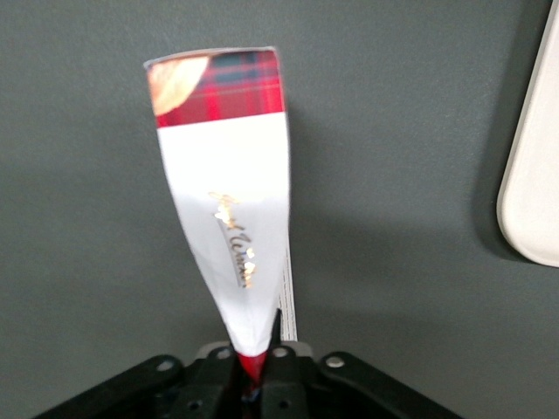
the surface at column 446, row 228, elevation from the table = 0 millimeters.
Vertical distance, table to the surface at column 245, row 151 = 87 millimeters.
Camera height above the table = 188 millimeters.
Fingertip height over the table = 36 millimeters.
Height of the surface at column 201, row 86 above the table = 88 millimeters.
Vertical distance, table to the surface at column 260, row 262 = 85 millimeters.
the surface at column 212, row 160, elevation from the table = 87 millimeters.
